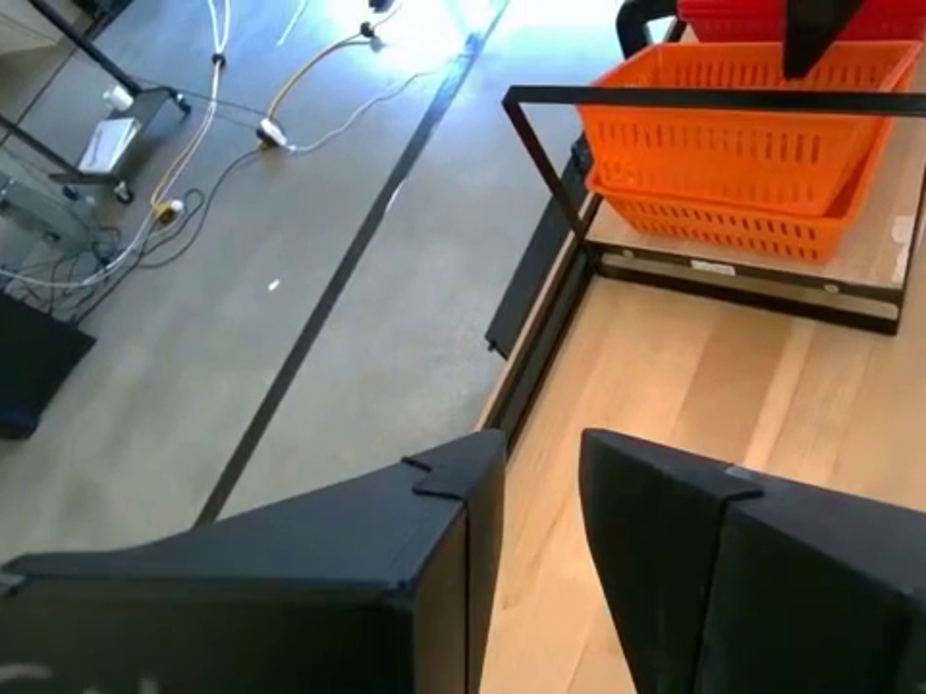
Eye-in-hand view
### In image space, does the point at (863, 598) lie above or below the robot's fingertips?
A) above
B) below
B)

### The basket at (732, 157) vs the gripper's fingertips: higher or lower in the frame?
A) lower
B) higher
B)

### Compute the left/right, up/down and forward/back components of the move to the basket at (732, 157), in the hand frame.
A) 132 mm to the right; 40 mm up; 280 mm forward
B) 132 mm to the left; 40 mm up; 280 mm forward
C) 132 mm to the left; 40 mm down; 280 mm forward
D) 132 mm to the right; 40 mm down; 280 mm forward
A)

